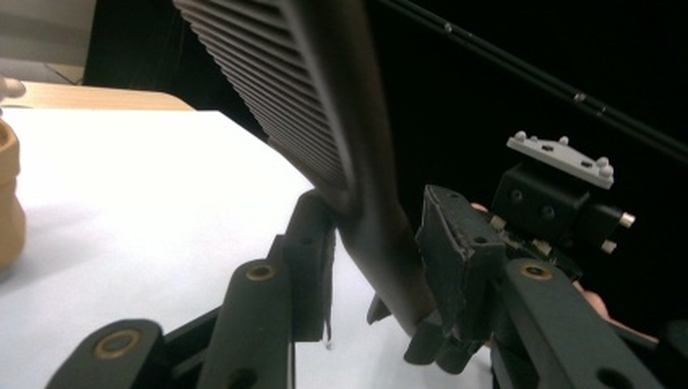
Range to the spot at pixel (430, 89)? [centimeters]
=> 100.7
Which one's nearer, the spot at pixel (240, 211) or the spot at pixel (31, 312)?
=> spot at pixel (31, 312)
From where the camera stands, is the spot at pixel (38, 339) or the spot at pixel (442, 123) closer?
=> spot at pixel (38, 339)
Guess how far the spot at pixel (559, 240) is from the lens. [centimeters]
=> 19.5
Give me the range from the camera to the spot at pixel (664, 248). [centimeters]
=> 91.9
